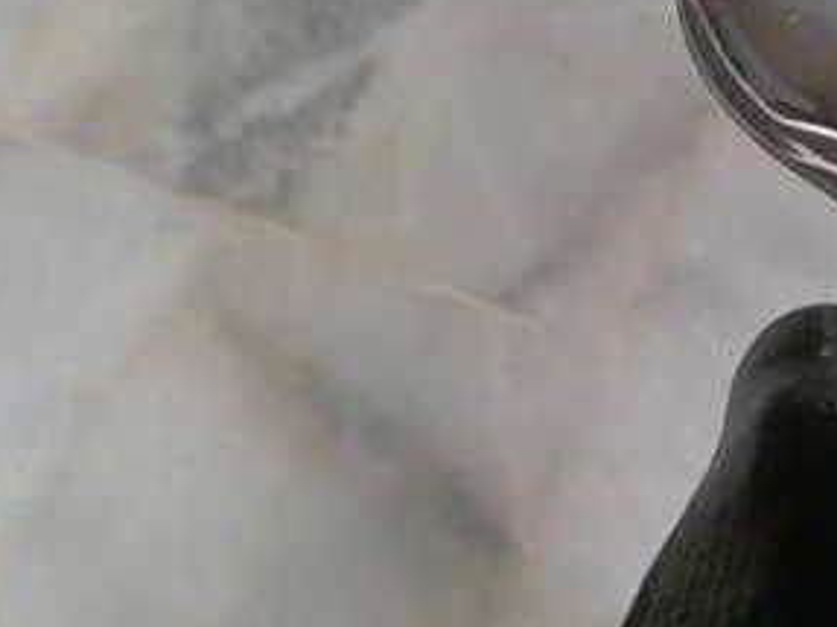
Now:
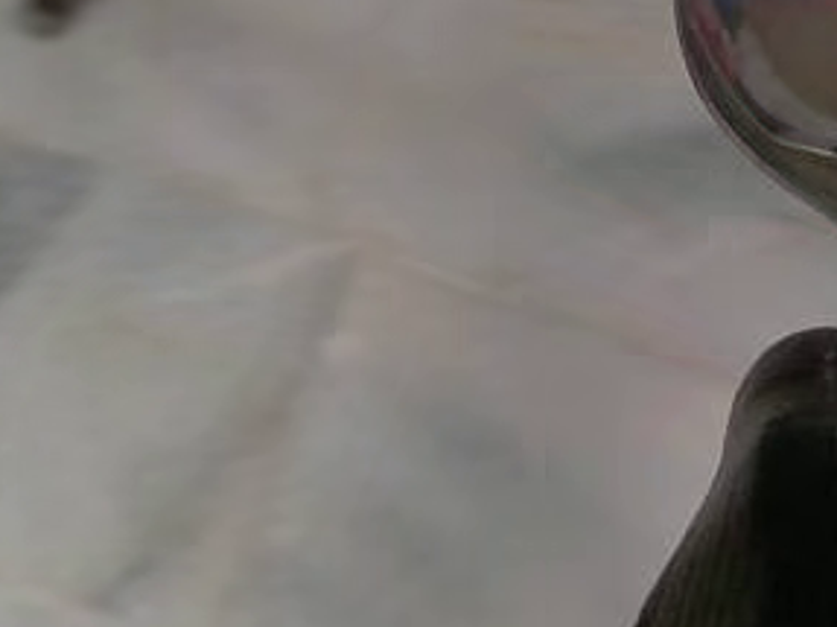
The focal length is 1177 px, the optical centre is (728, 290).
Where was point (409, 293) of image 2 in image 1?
hidden
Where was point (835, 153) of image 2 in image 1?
moved
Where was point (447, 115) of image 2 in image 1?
out of view
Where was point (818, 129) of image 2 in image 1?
moved
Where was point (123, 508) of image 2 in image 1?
[536, 210]
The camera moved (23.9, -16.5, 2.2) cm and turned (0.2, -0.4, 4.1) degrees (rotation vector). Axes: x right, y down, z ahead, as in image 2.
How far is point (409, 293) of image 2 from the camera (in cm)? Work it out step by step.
Match in image 1: hidden, so can't triangulate
Estimated depth: about 71.8 cm
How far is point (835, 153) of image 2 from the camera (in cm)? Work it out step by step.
Match in image 1: it moved, so can't triangulate
Estimated depth: about 11.7 cm
